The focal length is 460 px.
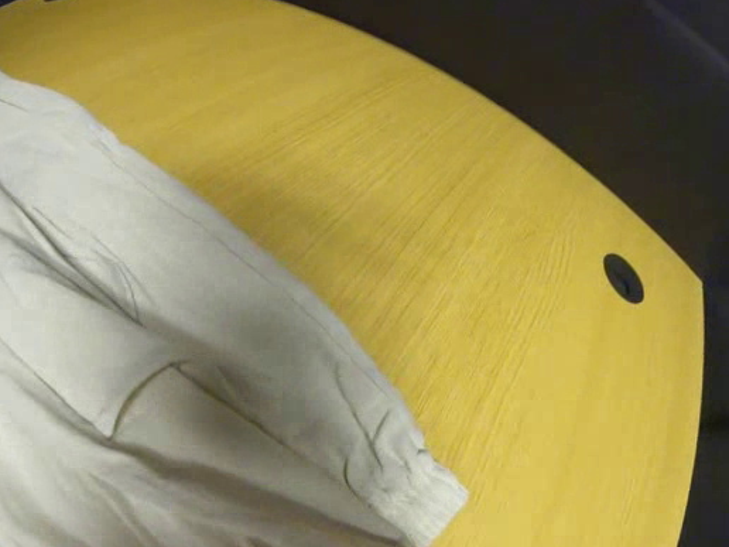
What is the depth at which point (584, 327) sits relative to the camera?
31.3cm

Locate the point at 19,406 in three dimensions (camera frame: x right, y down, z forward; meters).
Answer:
(-0.145, 0.050, 0.140)

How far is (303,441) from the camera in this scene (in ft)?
0.580

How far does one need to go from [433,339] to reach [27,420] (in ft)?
0.706

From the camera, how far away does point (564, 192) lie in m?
0.411

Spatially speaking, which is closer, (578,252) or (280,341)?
(280,341)

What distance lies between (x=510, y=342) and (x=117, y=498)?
9.54 inches

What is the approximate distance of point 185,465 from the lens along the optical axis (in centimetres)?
14.8

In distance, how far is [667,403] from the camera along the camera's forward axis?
0.305 metres

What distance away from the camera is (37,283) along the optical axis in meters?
0.167

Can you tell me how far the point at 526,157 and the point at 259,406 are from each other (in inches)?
14.67

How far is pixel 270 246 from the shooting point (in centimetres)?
25.7

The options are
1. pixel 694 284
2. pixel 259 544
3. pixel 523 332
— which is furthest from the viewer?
pixel 694 284

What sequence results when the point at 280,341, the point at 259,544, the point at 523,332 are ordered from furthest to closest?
the point at 523,332 → the point at 280,341 → the point at 259,544

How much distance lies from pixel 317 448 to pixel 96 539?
0.346 feet

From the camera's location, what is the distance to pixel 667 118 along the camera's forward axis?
0.377 metres

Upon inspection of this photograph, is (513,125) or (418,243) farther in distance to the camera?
(513,125)

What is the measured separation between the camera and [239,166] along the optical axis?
28.8 centimetres

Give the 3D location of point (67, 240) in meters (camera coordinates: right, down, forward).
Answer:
(-0.142, -0.027, 0.186)

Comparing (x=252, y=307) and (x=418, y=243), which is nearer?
(x=252, y=307)

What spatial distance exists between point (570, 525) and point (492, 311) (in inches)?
6.45

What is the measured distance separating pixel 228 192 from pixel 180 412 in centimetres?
16.2

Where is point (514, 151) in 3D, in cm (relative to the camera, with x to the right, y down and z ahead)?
(14.3, -14.3, 42.0)
